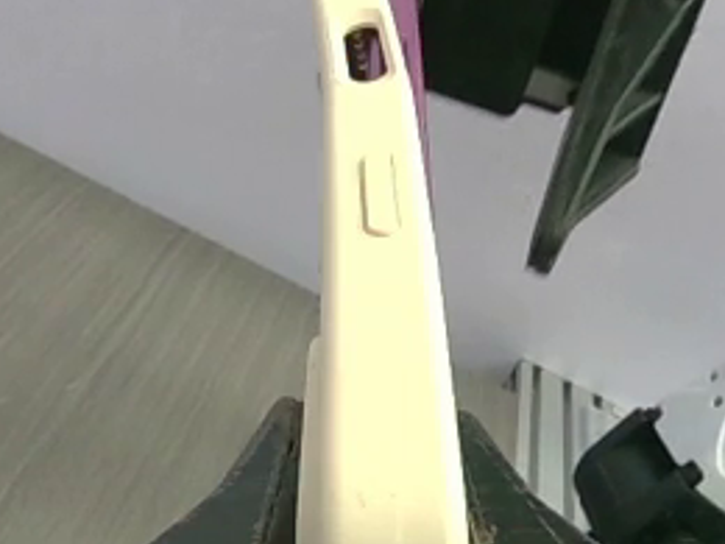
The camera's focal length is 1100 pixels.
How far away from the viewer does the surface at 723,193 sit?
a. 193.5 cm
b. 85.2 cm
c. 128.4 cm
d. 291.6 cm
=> b. 85.2 cm
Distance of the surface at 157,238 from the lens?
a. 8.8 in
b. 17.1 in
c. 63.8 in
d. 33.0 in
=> d. 33.0 in
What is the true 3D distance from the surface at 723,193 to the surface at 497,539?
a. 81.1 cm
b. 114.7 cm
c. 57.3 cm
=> a. 81.1 cm
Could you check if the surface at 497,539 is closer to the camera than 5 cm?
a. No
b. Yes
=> a. No
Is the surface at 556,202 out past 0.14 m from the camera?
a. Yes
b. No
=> a. Yes
